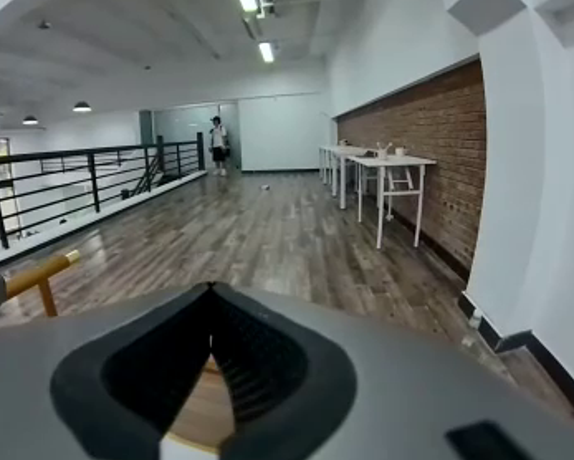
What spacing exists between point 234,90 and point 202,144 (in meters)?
1.326

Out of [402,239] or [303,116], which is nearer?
[402,239]

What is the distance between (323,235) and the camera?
2.613 m

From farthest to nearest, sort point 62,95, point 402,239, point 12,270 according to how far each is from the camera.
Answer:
1. point 62,95
2. point 402,239
3. point 12,270

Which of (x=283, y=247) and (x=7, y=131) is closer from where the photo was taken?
(x=283, y=247)

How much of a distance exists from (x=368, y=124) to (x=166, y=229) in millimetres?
3245

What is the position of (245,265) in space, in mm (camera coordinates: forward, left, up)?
(2039, 321, -290)

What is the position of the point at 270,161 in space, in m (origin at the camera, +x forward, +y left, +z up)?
(5.215, 0.316, 1.435)

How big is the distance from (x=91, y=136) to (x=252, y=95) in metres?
3.413

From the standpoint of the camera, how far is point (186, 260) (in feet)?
6.678

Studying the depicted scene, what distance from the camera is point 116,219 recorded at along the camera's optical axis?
285.4cm

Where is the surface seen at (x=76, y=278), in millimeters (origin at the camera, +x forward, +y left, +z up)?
(1527, 1550, -475)

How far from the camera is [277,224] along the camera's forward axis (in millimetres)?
2925

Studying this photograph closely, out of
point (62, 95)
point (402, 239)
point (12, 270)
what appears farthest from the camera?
point (62, 95)

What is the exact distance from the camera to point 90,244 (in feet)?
6.883

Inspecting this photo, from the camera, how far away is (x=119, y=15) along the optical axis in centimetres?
215.1

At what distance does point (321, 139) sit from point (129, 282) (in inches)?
185.12

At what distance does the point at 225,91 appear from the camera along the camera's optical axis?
441.3cm

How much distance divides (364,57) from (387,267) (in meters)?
2.661

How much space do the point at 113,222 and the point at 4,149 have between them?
350.0 cm

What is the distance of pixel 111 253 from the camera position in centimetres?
198.4

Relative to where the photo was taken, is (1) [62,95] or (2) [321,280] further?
(1) [62,95]

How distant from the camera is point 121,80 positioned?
373.8 cm
